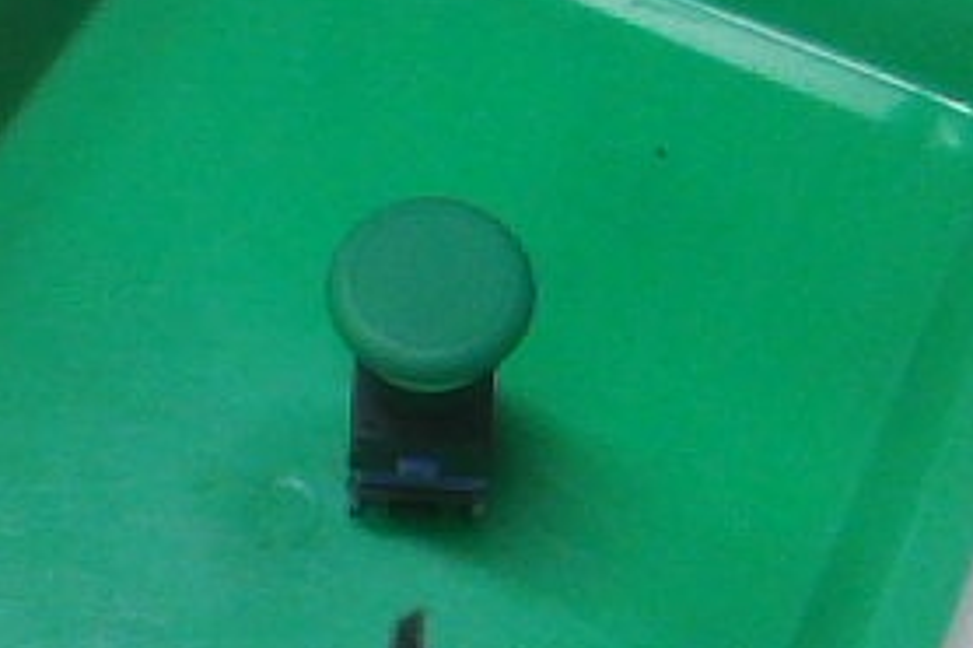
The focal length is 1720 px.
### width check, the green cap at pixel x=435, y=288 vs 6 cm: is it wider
No.

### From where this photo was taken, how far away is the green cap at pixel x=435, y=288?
Approx. 31.1 cm.

